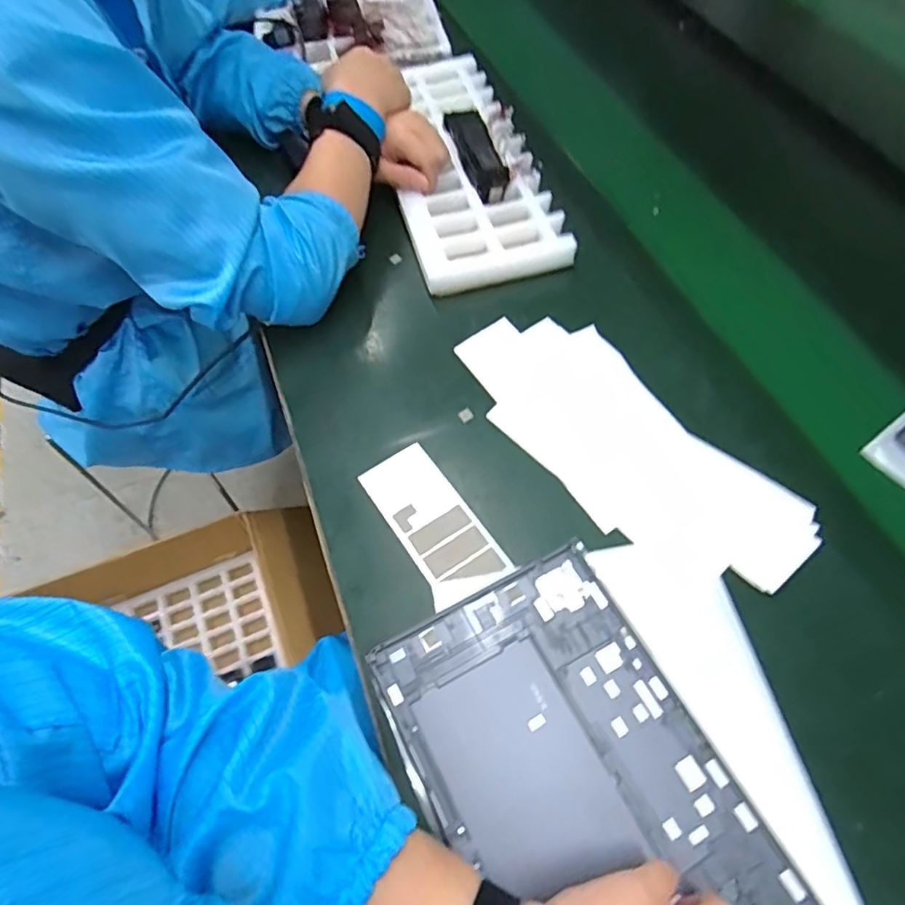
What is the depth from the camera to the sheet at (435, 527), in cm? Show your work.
Edges: (395, 454), (477, 592)
Physical span across the view ~ 12.4 cm
Apparent span = sqrt((477 - 395)**2 + (592 - 454)**2) = 161 px
Focal length ~ 580 px
Depth = focal length * physical span / apparent span = 580 * 12.4 / 161 = 44.7 cm
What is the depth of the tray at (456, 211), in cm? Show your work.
Edges: (436, 61), (509, 282)
Physical span across the view ~ 25.9 cm
Apparent span = sqrt((509 - 436)**2 + (282 - 61)**2) = 233 px
Depth = focal length * physical span / apparent span = 580 * 25.9 / 233 = 64.5 cm
